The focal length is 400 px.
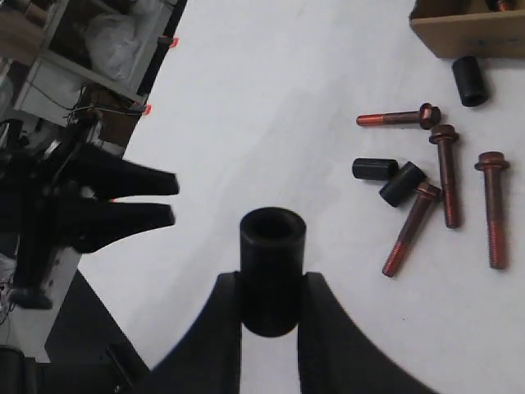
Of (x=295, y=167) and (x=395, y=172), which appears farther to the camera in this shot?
(x=295, y=167)

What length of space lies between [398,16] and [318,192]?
177 mm

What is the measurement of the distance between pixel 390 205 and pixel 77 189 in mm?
229

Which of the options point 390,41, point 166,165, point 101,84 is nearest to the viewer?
point 390,41

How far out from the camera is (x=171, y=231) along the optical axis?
0.52 m

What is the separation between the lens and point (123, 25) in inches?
104.39

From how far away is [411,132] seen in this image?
0.32m

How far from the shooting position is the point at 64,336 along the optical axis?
64.1 cm

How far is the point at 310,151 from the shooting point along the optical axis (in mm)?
394

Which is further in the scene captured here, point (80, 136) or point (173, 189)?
point (173, 189)

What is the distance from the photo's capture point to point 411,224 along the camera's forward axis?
0.949ft

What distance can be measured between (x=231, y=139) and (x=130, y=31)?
246.1 cm

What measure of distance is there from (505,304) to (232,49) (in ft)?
1.49

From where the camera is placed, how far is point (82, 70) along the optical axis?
7.833 ft

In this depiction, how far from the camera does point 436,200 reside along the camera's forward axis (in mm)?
288

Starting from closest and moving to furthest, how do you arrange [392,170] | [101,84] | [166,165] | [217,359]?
1. [217,359]
2. [392,170]
3. [166,165]
4. [101,84]

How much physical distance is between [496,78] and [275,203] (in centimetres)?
21.5

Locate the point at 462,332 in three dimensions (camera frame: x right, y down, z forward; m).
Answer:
(0.123, 0.096, 0.254)

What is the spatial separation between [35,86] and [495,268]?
2.82 metres

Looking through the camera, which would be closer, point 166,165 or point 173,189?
point 173,189

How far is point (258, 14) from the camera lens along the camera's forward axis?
1.784 ft

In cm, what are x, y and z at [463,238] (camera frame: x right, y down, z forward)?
(13.2, 3.9, 27.1)

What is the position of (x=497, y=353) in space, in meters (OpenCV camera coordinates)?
(0.136, 0.102, 0.238)
